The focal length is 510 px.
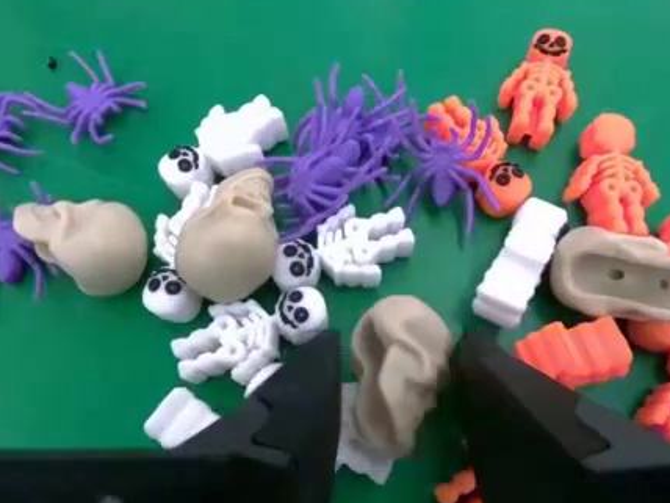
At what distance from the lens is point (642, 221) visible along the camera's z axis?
0.403 ft

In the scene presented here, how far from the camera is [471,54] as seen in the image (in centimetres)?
15.6

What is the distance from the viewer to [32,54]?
159 millimetres

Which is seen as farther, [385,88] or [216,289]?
[385,88]

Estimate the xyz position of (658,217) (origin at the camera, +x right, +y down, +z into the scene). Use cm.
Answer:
(8.9, -0.9, 13.7)

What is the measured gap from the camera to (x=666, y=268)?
0.11m

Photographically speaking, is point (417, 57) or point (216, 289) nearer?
point (216, 289)

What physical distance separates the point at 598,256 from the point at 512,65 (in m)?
0.07

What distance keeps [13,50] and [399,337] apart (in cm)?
14.8

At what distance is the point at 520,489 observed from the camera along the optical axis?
74 millimetres

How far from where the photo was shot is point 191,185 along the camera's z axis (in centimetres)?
13.1

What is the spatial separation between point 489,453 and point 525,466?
0.044ft

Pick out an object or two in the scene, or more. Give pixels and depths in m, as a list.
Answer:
- cream skull [399,358]: 0.102 m

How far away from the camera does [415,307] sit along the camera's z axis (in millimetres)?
107

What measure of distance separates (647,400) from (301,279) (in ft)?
0.28

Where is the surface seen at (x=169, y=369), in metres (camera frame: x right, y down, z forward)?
(-0.039, 0.028, 0.122)

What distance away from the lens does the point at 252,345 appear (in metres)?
0.12
